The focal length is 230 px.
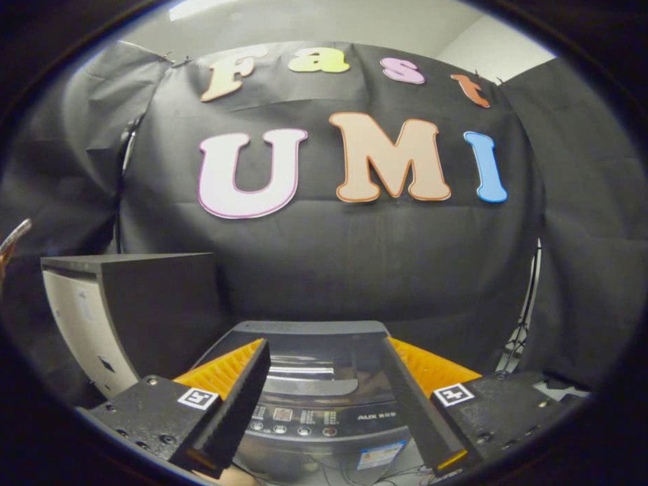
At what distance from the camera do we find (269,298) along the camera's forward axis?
0.520 metres

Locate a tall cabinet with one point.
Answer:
(117, 311)

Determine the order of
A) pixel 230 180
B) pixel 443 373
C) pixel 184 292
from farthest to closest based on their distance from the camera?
pixel 230 180
pixel 184 292
pixel 443 373

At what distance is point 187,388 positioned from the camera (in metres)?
0.063

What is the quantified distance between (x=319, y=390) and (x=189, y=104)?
90.5 centimetres

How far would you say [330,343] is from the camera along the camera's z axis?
409 mm

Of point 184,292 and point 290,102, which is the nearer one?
point 184,292

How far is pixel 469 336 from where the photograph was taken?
22.06 inches

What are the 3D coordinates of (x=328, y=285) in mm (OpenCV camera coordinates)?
(9, 116, 525)

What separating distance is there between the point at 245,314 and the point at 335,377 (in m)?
0.310

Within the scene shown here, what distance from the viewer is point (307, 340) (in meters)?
0.426

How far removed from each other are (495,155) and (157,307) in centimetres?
102.1

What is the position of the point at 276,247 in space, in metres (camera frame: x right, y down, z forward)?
(-0.110, 0.012, 0.513)

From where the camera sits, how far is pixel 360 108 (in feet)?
1.781

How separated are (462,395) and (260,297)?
0.514 meters

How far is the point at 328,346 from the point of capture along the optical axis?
40.2 centimetres

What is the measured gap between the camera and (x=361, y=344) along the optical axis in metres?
0.401

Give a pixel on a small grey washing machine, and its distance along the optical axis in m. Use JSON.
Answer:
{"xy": [315, 397], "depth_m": 0.253}

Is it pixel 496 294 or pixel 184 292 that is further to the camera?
pixel 496 294
